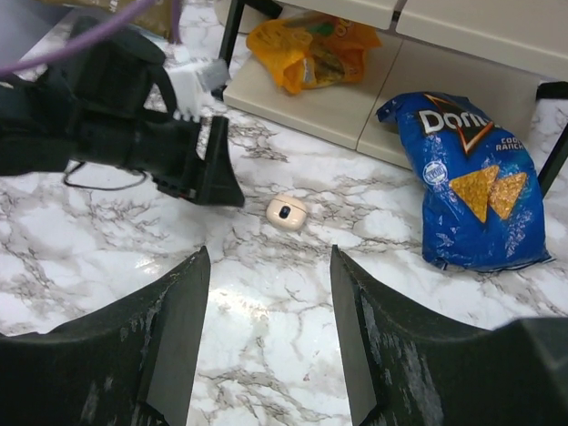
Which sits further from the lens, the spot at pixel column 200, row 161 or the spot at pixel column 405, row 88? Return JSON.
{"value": "spot at pixel column 405, row 88"}
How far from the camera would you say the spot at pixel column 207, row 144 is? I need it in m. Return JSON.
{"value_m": 0.388}
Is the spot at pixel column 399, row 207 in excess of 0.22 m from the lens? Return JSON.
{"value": true}
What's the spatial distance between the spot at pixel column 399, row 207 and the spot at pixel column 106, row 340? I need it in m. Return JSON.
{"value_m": 0.488}
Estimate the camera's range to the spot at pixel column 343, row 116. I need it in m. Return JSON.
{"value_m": 0.552}
